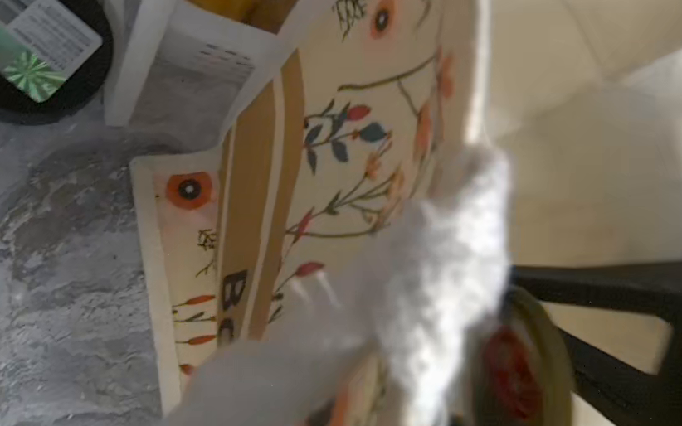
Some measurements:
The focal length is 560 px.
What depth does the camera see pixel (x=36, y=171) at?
28.9 centimetres
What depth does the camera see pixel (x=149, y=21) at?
21.6 centimetres
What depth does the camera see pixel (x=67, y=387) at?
27.7 centimetres
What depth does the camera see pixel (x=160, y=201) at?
31.8 centimetres
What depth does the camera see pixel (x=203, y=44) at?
24.8 centimetres
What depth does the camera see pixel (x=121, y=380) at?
28.9 centimetres
